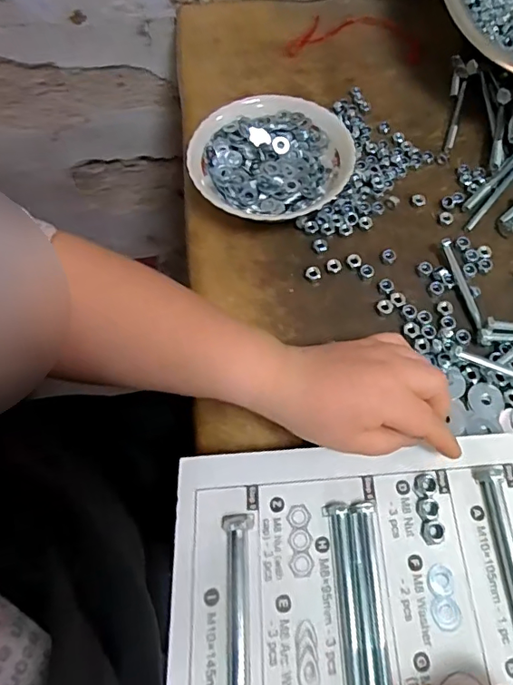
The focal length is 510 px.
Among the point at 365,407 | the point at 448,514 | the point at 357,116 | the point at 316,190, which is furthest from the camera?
the point at 357,116

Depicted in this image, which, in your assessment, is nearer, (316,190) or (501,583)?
(501,583)

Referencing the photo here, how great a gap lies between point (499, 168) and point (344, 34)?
27.7 cm

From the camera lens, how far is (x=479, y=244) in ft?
1.46

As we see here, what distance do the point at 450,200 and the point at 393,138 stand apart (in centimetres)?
10.1

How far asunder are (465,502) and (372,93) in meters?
0.43

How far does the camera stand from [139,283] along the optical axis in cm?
33.4

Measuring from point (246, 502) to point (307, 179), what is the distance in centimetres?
28.7

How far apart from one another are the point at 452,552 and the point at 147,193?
2.683ft

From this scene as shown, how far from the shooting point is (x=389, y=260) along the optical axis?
1.463 feet

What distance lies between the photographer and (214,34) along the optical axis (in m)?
0.59

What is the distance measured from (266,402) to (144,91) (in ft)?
2.04

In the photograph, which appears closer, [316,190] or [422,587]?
[422,587]

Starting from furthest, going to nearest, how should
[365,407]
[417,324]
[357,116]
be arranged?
[357,116] > [417,324] > [365,407]

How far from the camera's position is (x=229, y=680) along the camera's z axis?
312 mm

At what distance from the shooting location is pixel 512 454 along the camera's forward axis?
34.7cm

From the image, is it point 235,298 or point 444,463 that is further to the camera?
point 235,298

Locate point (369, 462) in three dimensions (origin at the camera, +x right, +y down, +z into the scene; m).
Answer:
(0.077, 0.078, 0.351)

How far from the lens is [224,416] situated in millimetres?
400

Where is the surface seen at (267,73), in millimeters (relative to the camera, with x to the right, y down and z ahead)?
(13, -318, 561)

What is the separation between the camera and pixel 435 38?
1.806ft

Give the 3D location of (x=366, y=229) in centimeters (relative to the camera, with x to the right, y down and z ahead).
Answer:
(10.4, -10.6, 45.9)

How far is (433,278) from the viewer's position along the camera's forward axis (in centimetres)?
43.2
